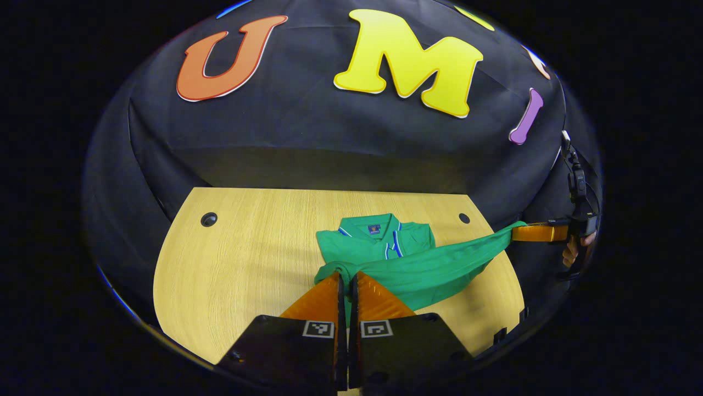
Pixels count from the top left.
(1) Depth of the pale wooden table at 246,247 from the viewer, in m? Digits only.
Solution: 0.358
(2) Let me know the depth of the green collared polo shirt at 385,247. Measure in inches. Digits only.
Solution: 16.5
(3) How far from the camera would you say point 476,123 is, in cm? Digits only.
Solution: 35.1
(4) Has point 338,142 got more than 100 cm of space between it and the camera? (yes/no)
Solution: No.
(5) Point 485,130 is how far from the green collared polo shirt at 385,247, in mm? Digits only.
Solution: 478
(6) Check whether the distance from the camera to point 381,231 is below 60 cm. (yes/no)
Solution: Yes.
